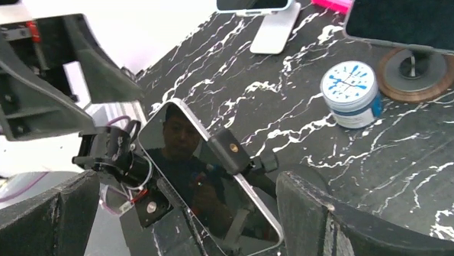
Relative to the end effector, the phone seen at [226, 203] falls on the right.
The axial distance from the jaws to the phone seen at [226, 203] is 5.3 cm.
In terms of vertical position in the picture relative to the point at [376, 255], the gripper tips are further up.
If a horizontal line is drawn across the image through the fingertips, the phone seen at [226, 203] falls below it.
